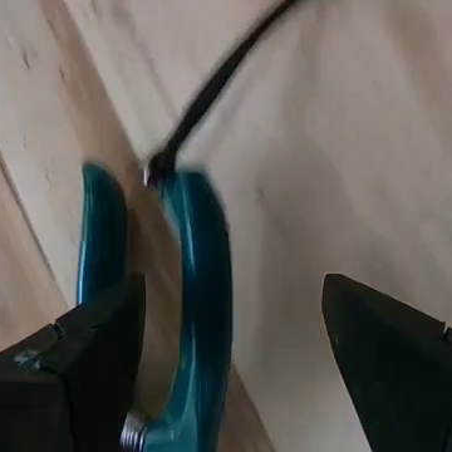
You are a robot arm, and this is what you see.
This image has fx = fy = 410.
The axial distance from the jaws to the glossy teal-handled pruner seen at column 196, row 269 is 0.7cm.
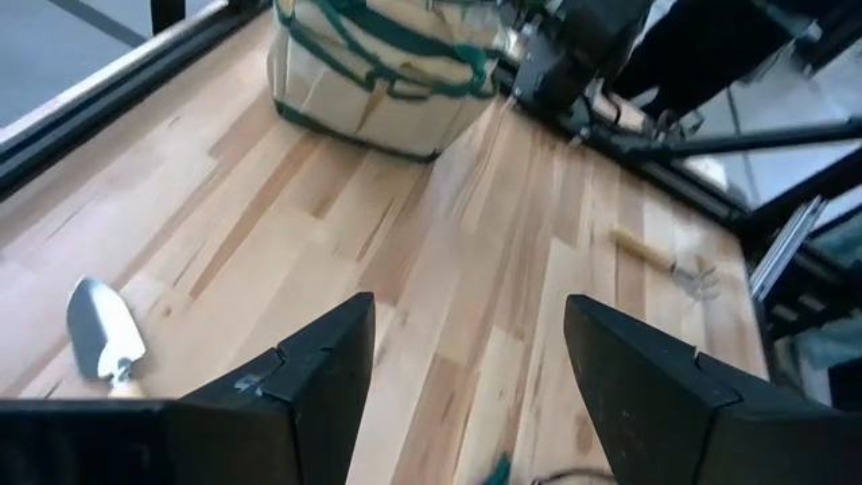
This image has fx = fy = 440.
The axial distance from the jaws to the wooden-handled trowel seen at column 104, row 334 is 14.0cm.
